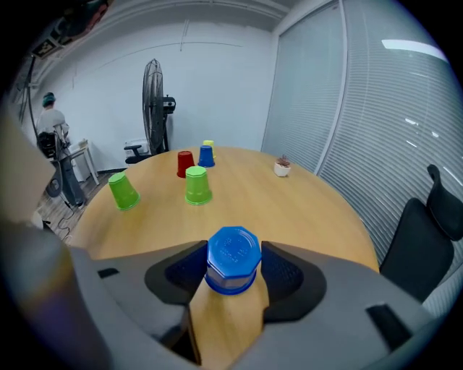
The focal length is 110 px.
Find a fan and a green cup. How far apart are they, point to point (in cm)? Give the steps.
Fan: at (150, 110), depth ≈ 66.1 cm
Green cup: at (198, 191), depth ≈ 24.5 cm
Gap in the image plane ≈ 89.8 cm
Depth gap = 66.1 - 24.5 = 41.6 cm
Straight-line distance = √(gap in the image plane² + depth gap²) = √(89.8² + 41.6²) = 99.0 cm
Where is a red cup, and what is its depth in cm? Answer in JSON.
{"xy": [185, 157], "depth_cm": 31.8}
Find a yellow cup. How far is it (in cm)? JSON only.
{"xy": [210, 142], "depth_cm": 48.3}
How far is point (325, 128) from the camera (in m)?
0.610
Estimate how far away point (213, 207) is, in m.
0.257
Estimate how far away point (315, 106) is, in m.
0.643
